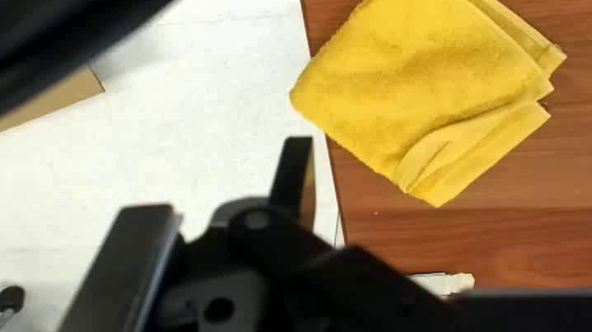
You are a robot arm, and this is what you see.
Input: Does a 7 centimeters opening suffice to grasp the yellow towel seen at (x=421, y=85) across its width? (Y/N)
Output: N.
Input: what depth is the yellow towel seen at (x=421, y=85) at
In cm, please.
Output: 48.5
